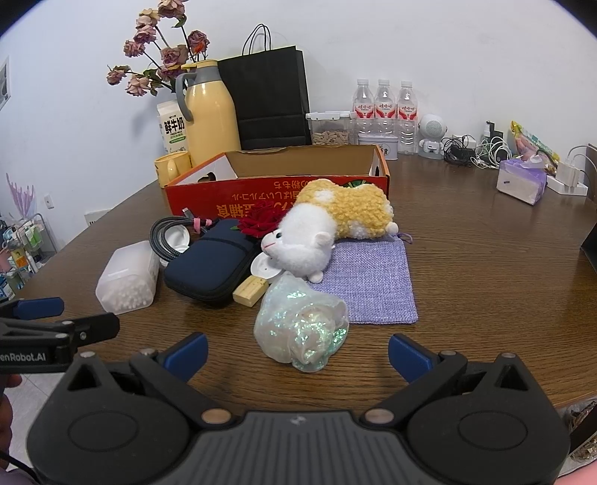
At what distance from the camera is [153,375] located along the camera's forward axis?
69 mm

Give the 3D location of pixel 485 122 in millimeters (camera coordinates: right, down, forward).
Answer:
(586, -462, 635)

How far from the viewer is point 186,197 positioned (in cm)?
38.4

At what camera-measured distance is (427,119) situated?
644 millimetres

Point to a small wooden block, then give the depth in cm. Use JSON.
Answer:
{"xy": [251, 292], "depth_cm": 25.2}

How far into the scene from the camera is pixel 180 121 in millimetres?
678

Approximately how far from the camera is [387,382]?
17.6 cm

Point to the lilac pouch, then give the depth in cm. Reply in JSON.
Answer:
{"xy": [373, 284], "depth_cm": 24.5}

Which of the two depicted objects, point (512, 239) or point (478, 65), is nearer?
point (512, 239)

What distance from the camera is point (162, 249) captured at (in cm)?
29.2

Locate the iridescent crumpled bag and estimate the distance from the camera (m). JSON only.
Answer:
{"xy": [302, 328], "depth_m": 0.164}

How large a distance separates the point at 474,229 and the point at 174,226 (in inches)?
16.41

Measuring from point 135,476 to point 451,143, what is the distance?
2.945 feet

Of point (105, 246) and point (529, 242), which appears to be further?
point (105, 246)

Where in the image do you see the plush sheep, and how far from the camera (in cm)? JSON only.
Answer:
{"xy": [328, 231], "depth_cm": 24.3}

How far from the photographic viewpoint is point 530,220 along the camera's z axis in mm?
359

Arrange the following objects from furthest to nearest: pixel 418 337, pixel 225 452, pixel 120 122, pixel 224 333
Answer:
pixel 120 122, pixel 224 333, pixel 418 337, pixel 225 452

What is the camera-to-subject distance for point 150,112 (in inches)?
32.06

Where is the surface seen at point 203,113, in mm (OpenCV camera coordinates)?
(-231, -378, 567)

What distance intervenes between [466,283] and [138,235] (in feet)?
1.59

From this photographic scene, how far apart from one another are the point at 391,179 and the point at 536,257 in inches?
13.22
